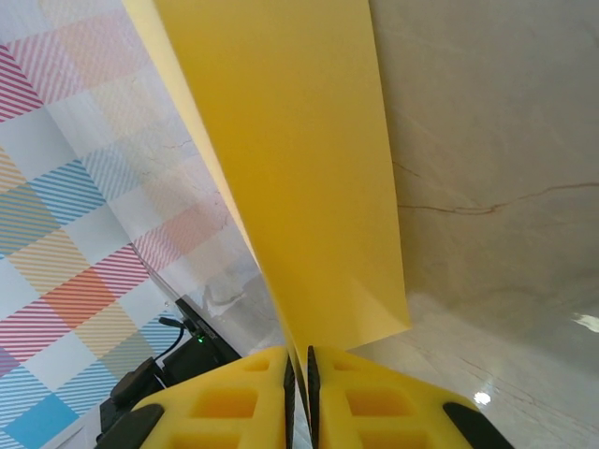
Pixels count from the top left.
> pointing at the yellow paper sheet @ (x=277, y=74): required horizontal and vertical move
Left: 0.5 cm and up: 6.8 cm.
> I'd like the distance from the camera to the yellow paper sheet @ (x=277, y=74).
~6.7 cm.
